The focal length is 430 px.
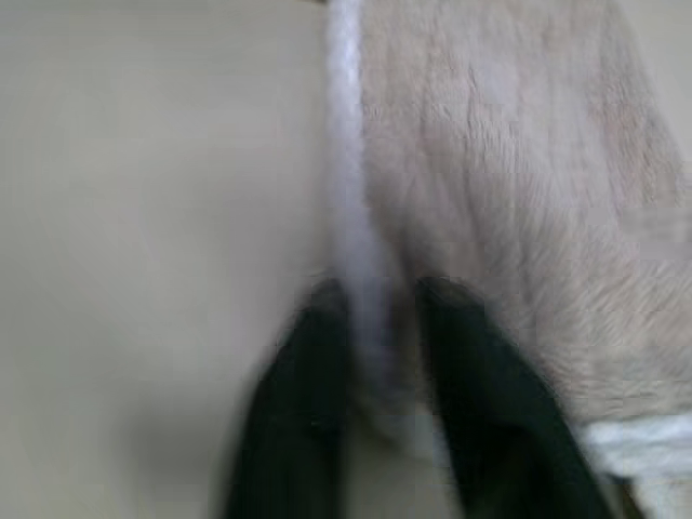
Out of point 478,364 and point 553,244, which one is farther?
point 553,244

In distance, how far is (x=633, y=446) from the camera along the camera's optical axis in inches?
3.36

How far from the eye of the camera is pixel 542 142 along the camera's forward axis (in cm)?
10.9

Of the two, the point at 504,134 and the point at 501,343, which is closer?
the point at 501,343

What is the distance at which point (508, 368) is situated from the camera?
0.218 feet

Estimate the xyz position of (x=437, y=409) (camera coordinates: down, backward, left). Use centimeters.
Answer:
(2.8, -8.0, -1.8)

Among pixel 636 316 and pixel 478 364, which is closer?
pixel 478 364

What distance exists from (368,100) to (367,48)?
0.016 m

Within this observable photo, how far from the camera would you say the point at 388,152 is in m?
0.104

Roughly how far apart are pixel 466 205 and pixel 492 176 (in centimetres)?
1.0

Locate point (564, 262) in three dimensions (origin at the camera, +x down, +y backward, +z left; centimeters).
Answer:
(0.1, -9.9, -5.2)

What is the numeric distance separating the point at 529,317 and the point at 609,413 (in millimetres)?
24

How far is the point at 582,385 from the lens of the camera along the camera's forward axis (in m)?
0.088

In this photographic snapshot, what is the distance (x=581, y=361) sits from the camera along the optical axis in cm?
9.0

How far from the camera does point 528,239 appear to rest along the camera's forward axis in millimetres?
100

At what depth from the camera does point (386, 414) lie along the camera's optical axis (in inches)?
3.32

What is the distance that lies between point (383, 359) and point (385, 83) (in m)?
0.067

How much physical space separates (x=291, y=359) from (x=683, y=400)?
8.4cm

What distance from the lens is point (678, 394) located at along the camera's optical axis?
0.294 ft

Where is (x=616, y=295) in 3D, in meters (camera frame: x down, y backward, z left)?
(0.008, -0.097, -0.064)
